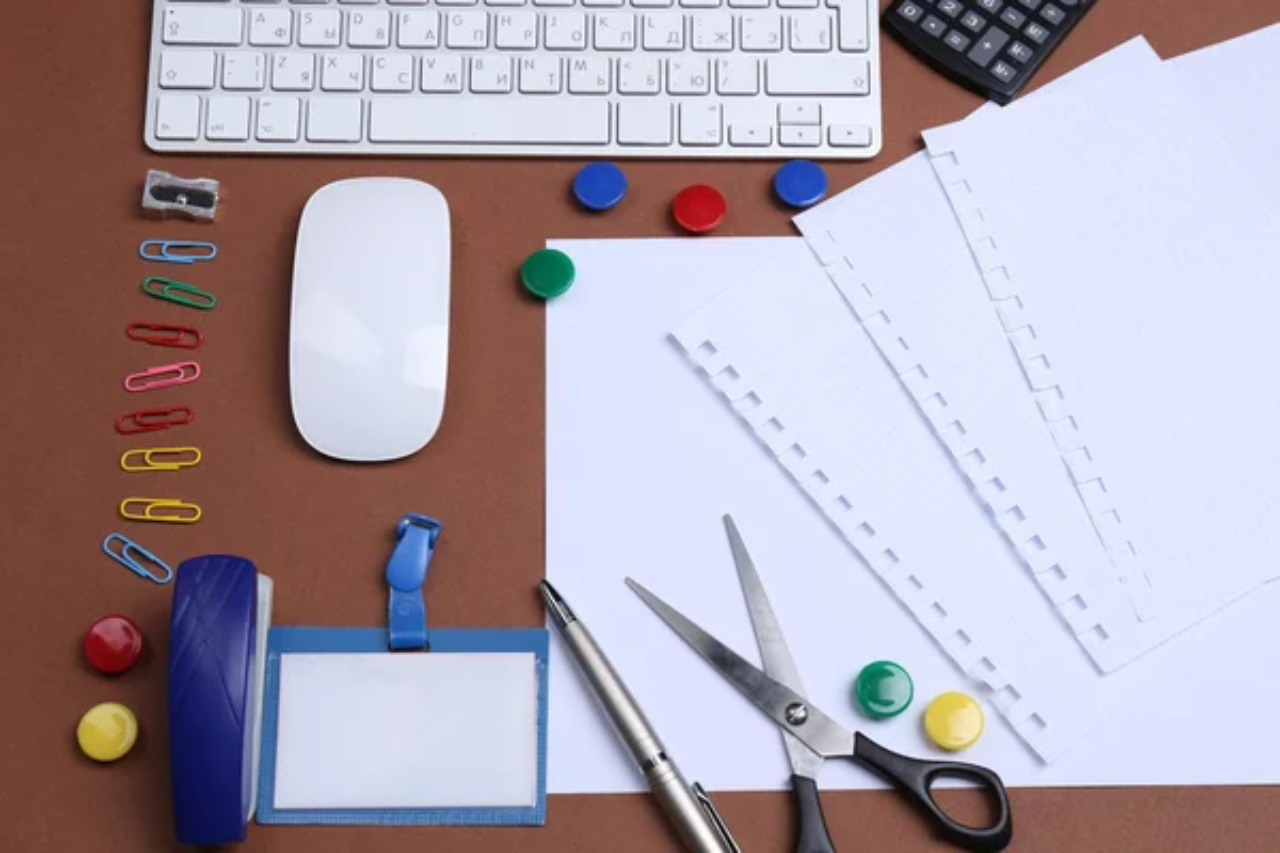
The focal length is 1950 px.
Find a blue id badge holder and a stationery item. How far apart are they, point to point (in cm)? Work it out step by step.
Blue id badge holder: pixel (404, 715), depth ≈ 71.3 cm
Stationery item: pixel (216, 696), depth ≈ 67.9 cm
Gap across the image ≈ 6.3 cm
Depth gap = 71.3 - 67.9 = 3.4 cm
Total distance = sqrt(gap across the image^2 + depth gap^2) = sqrt(6.3^2 + 3.4^2) = 7.2 cm
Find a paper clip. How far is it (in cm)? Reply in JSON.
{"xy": [161, 510], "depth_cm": 74.3}
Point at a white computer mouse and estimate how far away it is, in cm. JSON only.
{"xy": [370, 318], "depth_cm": 72.9}
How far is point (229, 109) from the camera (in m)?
0.772
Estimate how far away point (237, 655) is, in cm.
68.3
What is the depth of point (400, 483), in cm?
74.4
